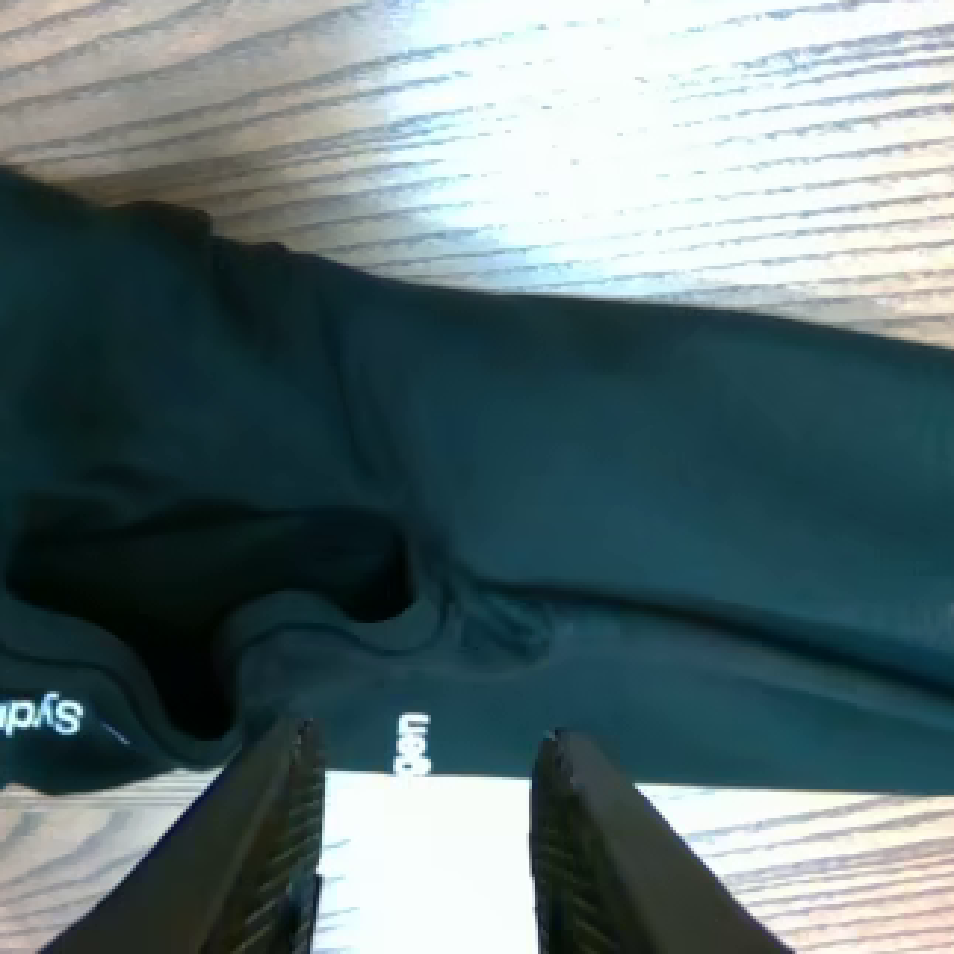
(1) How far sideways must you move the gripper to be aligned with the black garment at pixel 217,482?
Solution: 6.2 cm left
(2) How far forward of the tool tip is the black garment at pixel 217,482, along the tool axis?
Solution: 17.0 cm
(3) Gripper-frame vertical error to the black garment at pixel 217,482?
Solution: 6.4 cm down
